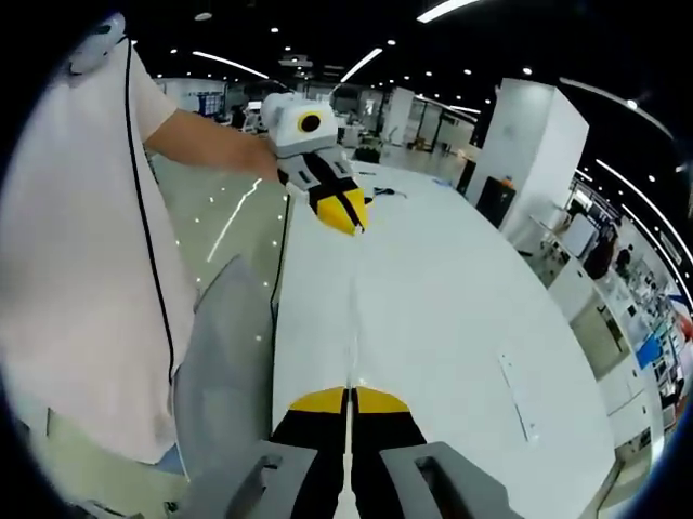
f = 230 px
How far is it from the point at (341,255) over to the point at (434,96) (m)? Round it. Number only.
6.87
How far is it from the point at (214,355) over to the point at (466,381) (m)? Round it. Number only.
0.53
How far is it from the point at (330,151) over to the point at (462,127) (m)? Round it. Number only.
7.00
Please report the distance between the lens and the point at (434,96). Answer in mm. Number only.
4583
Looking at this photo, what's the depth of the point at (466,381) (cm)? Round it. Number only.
46
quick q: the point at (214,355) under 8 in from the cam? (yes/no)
no
